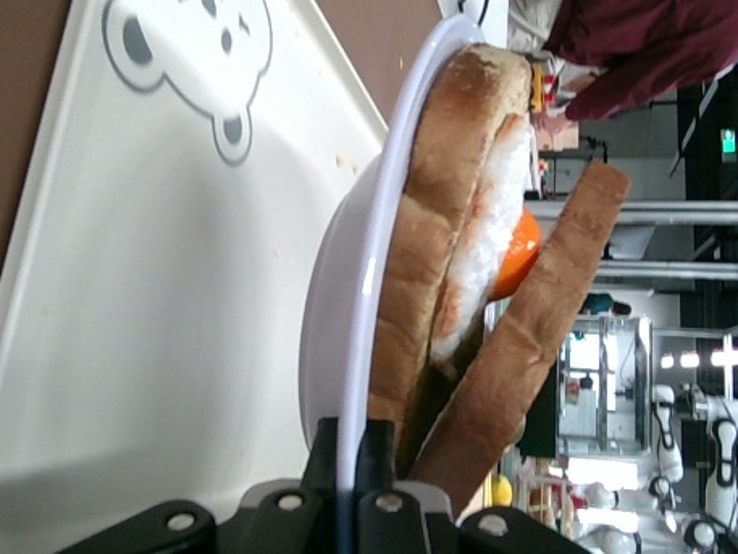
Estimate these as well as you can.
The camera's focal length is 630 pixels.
point (381, 118) distance from viewpoint ... 47.7 centimeters
further back: point (246, 49) or point (115, 540) ... Point (246, 49)
point (115, 540) / point (381, 118) distance ... 40.6 centimeters
point (223, 359) to point (348, 0) straight line ... 27.3 centimeters
point (231, 440) / point (246, 49) distance ... 18.4 centimeters
point (223, 359) z distance from camera ... 28.9 centimeters
